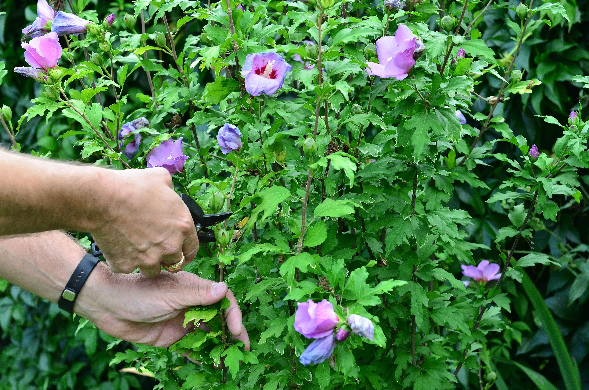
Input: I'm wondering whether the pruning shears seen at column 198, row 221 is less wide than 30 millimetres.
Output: no
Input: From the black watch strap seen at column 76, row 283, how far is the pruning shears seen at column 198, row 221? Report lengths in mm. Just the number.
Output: 199
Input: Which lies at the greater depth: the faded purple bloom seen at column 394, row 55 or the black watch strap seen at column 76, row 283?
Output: black watch strap
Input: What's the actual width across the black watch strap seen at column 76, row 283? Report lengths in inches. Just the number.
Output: 0.7
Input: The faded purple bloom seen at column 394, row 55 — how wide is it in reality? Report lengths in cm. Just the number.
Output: 5.5
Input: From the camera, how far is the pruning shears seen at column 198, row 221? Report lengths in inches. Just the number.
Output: 29.4
